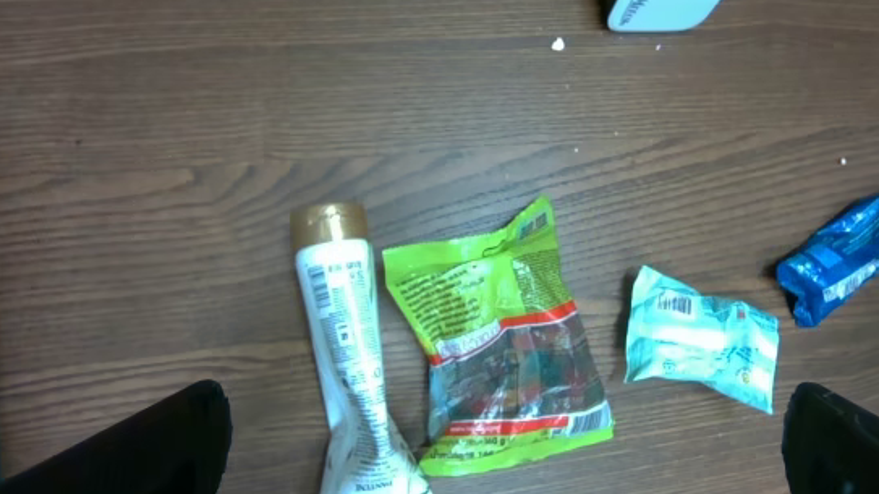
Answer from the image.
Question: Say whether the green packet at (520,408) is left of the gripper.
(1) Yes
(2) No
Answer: 2

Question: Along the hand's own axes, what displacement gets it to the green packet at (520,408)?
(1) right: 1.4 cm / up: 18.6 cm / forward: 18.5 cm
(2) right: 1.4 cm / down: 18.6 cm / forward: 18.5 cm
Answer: 2

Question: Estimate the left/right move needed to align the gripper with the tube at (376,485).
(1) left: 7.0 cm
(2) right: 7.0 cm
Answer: 1

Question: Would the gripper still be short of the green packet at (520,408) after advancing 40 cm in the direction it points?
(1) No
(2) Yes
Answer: 1

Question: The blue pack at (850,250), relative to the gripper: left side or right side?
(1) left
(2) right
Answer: 2

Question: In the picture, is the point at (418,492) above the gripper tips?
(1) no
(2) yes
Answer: 1

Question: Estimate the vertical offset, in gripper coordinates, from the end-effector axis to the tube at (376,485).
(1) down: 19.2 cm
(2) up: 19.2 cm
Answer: 1

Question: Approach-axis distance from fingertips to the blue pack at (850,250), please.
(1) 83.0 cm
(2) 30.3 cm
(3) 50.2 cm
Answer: 2

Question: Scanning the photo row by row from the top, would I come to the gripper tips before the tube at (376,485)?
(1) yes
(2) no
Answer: 1

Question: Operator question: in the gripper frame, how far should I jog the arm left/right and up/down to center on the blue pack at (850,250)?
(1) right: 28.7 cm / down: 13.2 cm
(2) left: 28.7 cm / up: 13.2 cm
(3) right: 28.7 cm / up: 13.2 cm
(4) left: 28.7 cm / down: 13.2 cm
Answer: 1

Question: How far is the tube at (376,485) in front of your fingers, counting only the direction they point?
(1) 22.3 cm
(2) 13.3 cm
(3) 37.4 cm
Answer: 2

